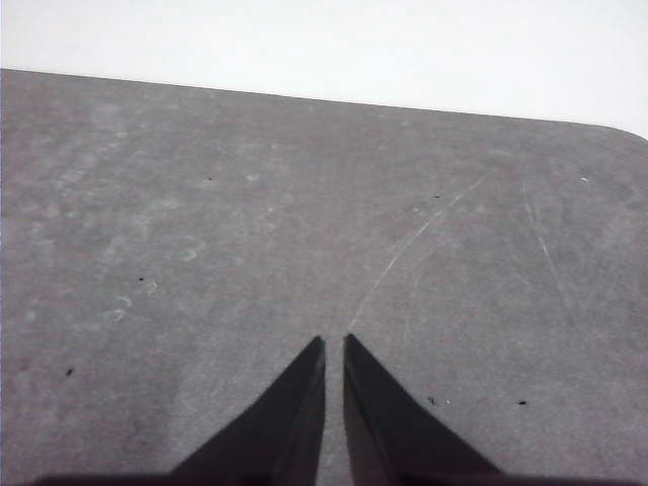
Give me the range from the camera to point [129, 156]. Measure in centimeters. 46.6cm
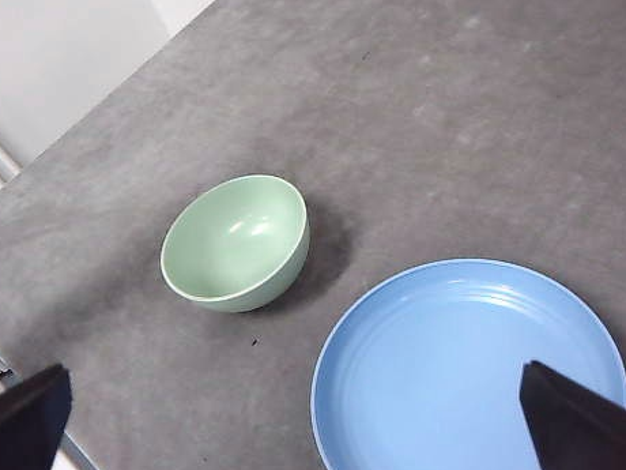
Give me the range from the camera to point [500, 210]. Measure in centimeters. 50.8cm
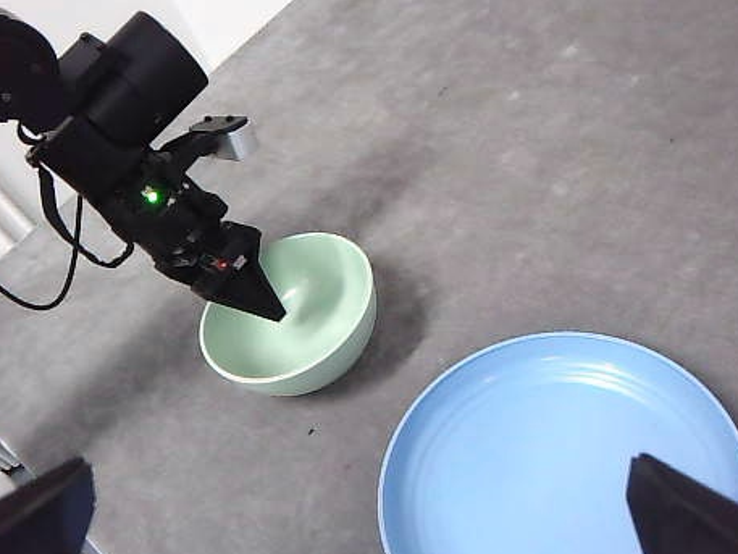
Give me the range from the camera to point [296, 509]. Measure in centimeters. 46.4cm
